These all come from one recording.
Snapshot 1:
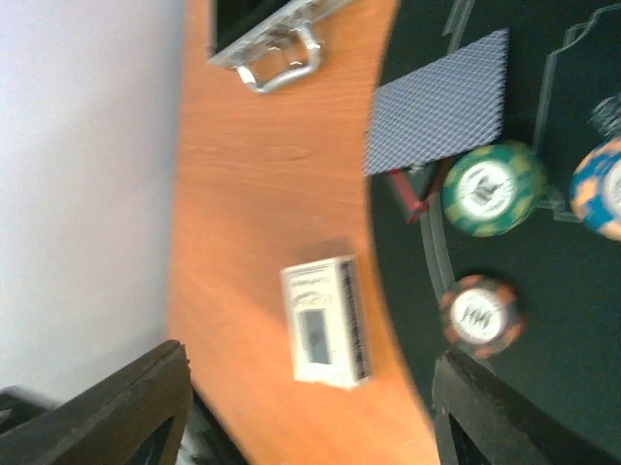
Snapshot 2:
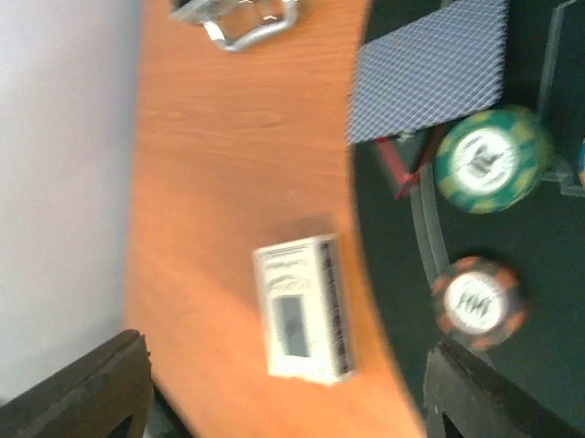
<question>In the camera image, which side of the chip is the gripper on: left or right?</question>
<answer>Left</answer>
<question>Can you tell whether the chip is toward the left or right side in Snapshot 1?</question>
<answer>Right</answer>
